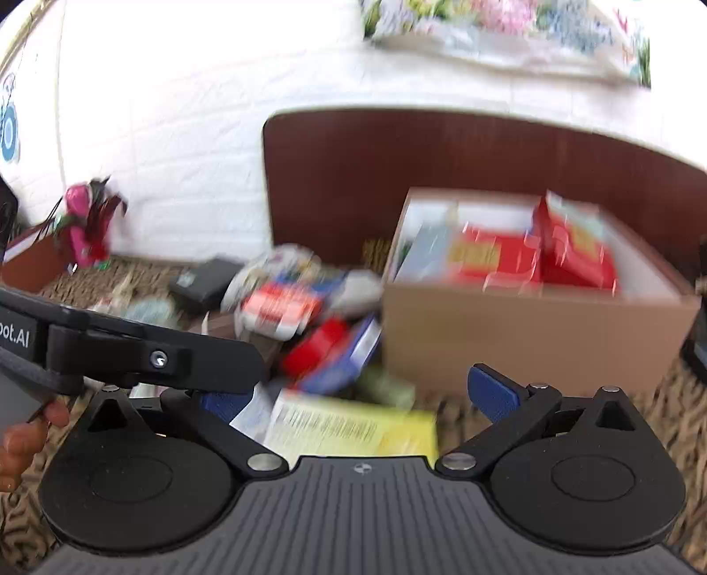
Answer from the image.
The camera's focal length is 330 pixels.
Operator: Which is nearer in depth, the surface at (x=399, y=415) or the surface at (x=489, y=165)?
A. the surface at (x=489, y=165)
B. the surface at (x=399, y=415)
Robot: B
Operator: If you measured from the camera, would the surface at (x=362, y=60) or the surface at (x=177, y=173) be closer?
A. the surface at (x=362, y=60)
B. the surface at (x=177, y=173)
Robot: A
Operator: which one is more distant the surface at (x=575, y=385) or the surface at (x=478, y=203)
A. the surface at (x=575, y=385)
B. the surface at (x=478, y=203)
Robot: B
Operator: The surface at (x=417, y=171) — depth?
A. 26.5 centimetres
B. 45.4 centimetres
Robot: B
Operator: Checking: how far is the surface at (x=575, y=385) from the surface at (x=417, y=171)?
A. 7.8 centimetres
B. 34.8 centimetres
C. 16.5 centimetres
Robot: B
